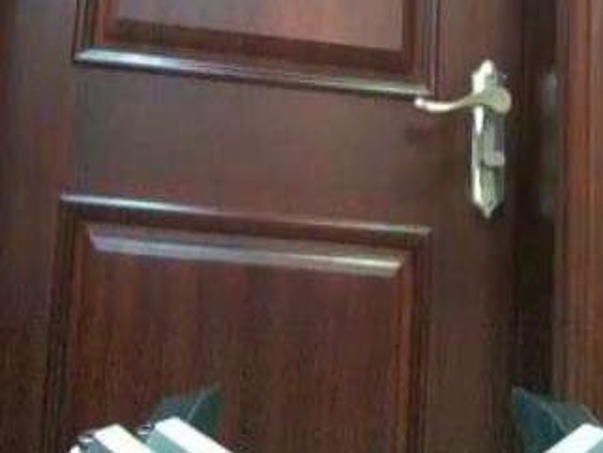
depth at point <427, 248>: 73 centimetres.
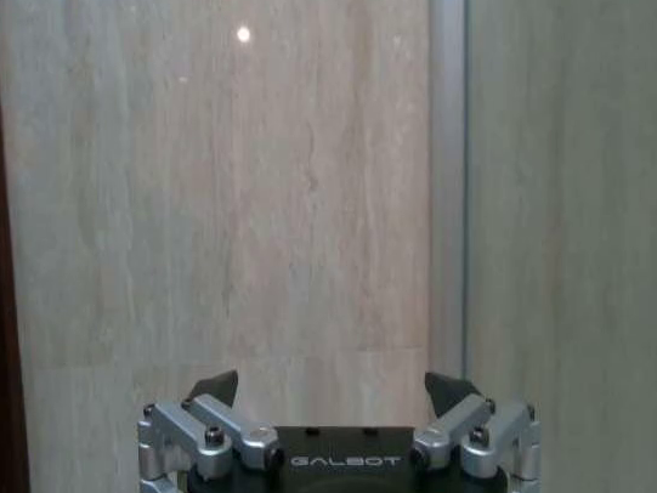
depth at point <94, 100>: 43 centimetres.
